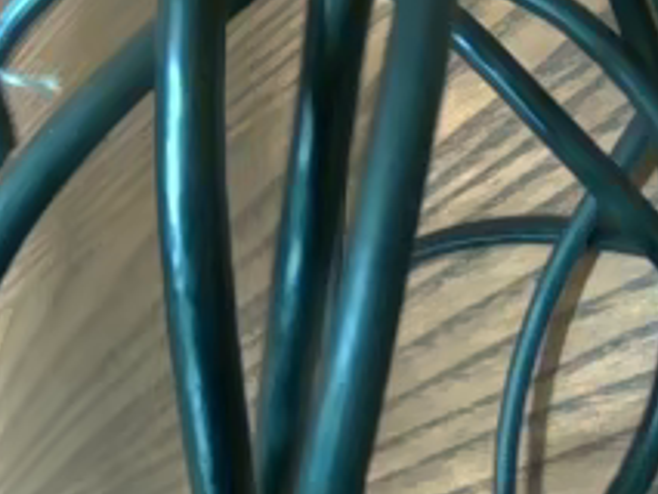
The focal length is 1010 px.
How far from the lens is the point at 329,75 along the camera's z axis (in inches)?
2.85

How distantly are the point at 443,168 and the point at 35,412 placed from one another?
0.206m

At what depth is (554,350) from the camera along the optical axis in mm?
176

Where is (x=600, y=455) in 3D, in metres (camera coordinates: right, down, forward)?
(0.045, 0.035, 0.169)

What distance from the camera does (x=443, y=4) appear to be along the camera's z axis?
68 millimetres

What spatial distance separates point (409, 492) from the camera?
0.666 feet

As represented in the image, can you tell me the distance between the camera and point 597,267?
6.66 inches

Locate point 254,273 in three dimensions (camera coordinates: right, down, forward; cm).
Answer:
(-1.8, 0.6, 24.2)

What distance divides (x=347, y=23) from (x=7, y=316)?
12.47 inches

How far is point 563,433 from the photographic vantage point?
0.572ft

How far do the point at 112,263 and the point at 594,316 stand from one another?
169mm

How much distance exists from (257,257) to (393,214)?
178mm

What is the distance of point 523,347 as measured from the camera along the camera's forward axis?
0.572 ft

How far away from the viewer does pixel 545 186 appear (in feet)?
0.581

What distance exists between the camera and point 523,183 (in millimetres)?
181

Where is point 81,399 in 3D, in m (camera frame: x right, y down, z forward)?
(-0.079, 0.048, 0.315)

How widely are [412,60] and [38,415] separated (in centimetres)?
30.3
